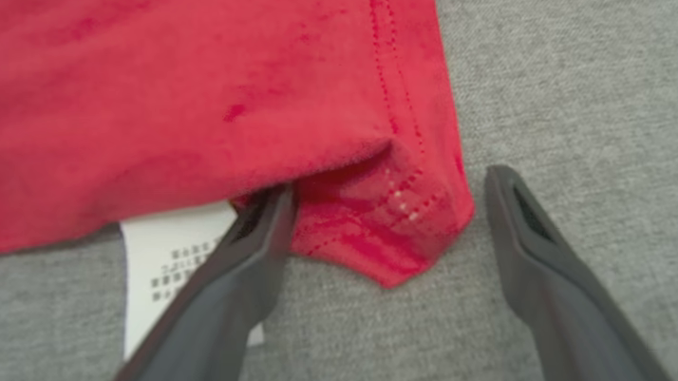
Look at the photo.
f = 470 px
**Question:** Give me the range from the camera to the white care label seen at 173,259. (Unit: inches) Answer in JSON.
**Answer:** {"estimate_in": 3.9}

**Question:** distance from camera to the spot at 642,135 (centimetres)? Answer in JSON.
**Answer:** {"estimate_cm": 10.1}

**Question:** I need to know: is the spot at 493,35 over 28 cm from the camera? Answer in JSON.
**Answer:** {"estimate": false}

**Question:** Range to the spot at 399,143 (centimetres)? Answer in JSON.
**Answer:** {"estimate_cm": 9.3}

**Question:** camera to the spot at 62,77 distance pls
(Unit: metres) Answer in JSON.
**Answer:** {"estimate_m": 0.106}

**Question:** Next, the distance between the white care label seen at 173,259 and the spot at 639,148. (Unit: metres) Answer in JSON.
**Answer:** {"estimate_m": 0.103}

